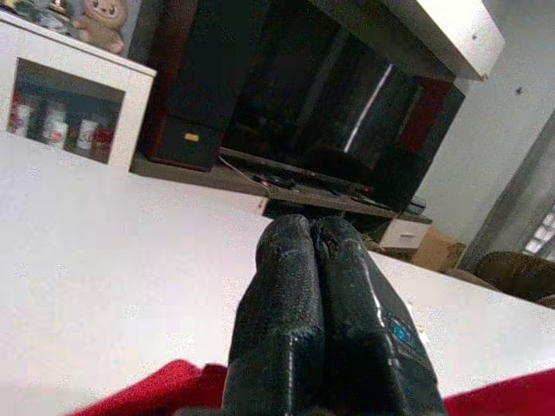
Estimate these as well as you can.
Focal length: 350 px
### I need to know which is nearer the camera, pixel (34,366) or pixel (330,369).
pixel (330,369)

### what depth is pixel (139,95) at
98.5 cm

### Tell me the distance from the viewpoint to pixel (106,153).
101.5 cm

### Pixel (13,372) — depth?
22.0 cm

